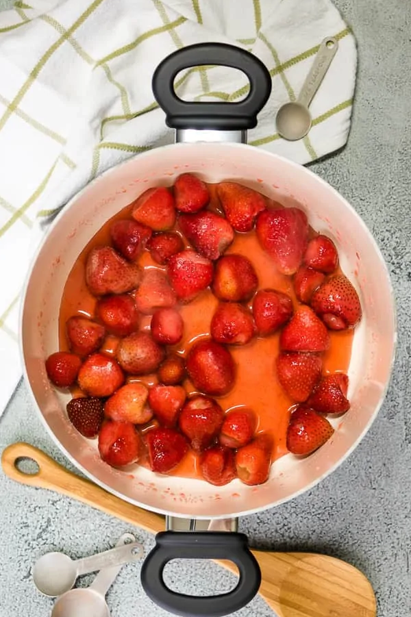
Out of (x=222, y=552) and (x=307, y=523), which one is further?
(x=307, y=523)

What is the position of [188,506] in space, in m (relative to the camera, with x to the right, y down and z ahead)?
(-0.02, 0.22, 0.73)

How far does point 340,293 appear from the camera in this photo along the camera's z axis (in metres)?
0.73

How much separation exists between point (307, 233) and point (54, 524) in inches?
19.6

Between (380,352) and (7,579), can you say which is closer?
(380,352)

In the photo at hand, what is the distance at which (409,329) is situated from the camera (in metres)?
0.83

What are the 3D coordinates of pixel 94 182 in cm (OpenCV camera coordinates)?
(-11, -13, 67)

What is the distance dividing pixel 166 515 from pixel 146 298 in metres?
0.24

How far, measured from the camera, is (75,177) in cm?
75

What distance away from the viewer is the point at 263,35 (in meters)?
0.79

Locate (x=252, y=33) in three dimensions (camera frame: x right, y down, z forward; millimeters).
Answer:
(58, -339, 805)

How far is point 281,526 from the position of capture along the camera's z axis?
839 mm

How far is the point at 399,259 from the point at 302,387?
0.24 m

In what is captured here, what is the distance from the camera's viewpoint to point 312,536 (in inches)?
33.0

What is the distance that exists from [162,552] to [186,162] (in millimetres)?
411

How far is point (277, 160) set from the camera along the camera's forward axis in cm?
68

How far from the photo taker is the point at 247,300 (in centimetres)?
75

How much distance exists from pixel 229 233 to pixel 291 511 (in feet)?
1.23

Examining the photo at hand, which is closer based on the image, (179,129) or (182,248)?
(179,129)

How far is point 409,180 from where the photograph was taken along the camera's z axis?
0.84 m

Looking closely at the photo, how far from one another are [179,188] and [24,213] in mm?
199
